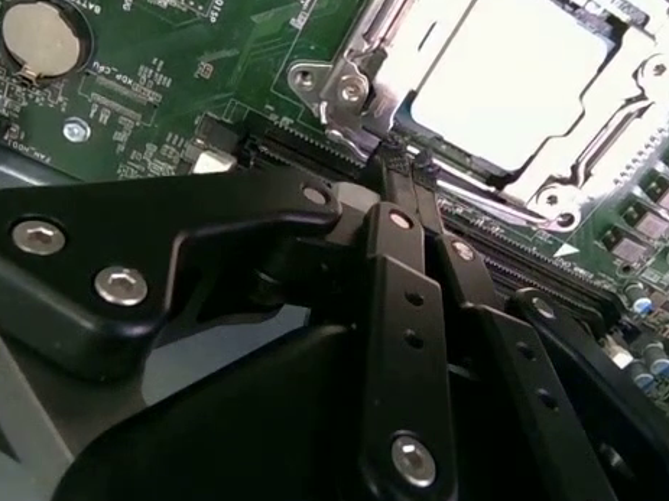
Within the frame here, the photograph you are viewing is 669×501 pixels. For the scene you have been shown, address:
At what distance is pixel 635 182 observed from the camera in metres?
0.17

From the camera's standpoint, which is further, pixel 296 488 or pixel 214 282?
pixel 214 282

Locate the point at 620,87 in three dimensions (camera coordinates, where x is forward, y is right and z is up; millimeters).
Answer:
(151, 78, 44)

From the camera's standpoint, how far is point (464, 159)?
16.7 centimetres

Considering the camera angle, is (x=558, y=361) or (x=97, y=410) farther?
(x=558, y=361)

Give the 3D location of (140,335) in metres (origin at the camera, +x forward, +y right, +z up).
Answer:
(0.070, -0.023, -0.010)

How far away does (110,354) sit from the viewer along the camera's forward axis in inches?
2.74

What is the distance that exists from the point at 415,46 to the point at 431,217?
4.8cm

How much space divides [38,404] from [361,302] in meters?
0.05

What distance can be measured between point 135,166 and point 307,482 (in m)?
0.14

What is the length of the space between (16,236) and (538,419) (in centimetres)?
7.1

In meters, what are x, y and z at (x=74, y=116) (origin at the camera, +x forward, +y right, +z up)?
(0.167, -0.076, 0.039)

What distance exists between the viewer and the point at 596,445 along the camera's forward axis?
0.10 meters

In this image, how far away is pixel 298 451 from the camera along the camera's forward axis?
0.07 meters

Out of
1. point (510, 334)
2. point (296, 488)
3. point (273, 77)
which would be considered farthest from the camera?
point (273, 77)

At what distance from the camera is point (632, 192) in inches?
6.93

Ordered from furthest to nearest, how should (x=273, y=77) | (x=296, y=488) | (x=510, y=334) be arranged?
(x=273, y=77), (x=510, y=334), (x=296, y=488)

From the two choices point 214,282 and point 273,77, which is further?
point 273,77

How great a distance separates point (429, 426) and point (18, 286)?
51 mm

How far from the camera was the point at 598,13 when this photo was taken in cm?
14.3

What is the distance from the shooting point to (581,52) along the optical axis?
145 millimetres

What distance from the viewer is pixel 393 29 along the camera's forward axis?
0.474 ft

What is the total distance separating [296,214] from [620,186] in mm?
120
